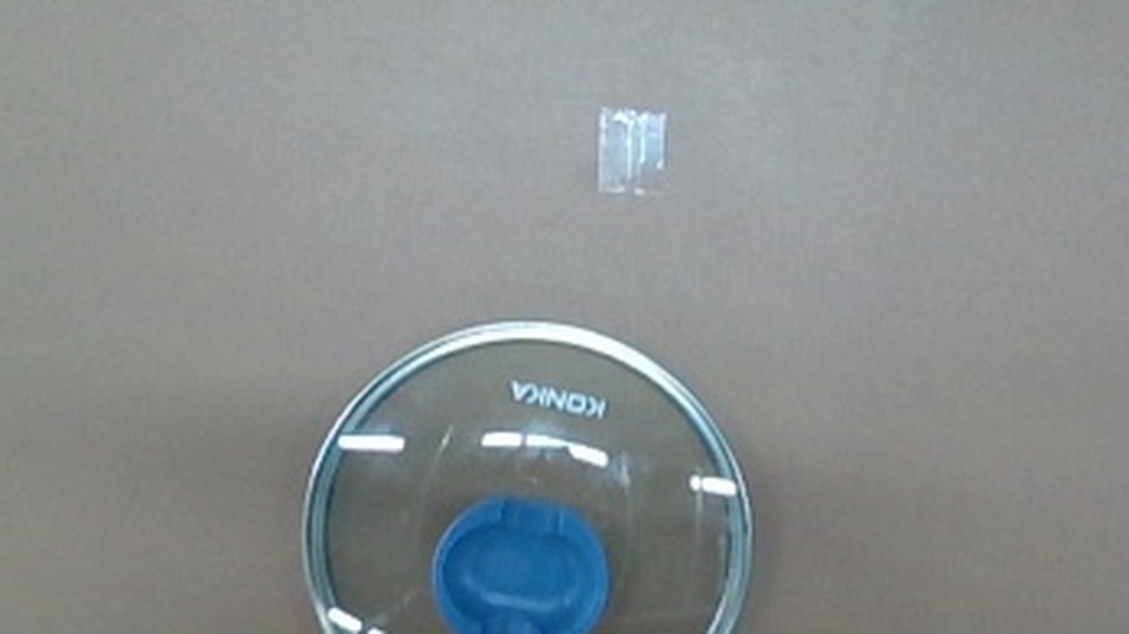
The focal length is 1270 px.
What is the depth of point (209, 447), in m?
0.49
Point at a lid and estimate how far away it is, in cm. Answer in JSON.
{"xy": [528, 586], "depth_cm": 43.8}
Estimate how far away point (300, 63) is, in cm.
46.6
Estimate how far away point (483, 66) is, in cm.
46.5
